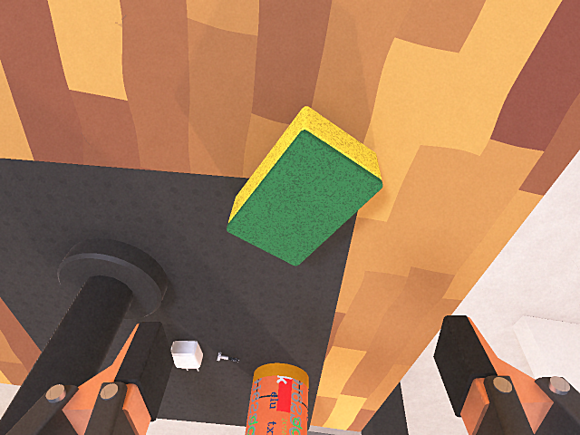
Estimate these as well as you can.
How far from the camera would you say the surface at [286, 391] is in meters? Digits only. 0.403
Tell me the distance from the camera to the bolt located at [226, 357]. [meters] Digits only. 0.415
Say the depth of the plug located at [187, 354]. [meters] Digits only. 0.392
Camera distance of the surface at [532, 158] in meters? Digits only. 0.235
